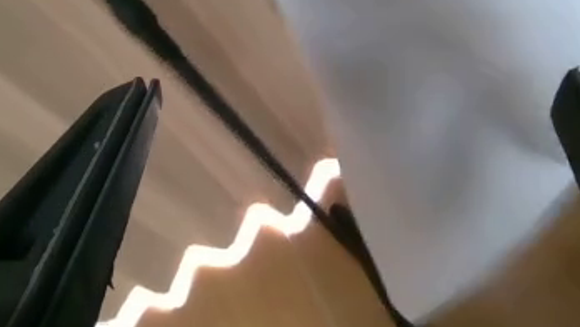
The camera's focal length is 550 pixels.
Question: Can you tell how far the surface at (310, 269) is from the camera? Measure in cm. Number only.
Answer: 129.9

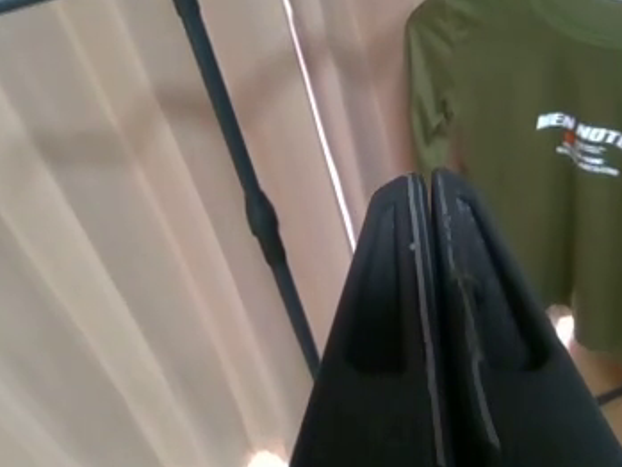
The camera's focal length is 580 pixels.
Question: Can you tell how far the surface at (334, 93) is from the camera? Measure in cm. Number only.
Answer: 88.8

